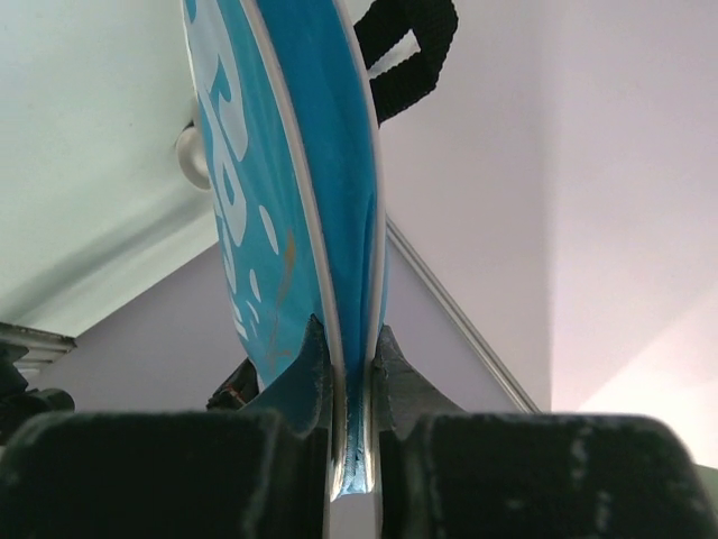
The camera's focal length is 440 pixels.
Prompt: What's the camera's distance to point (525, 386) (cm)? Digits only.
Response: 116.0

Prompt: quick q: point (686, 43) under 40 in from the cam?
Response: Yes

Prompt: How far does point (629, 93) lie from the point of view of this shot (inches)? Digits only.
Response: 20.5

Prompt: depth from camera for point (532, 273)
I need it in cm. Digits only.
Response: 85.8

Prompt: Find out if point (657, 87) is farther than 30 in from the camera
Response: No

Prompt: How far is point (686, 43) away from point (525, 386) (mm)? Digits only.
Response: 897

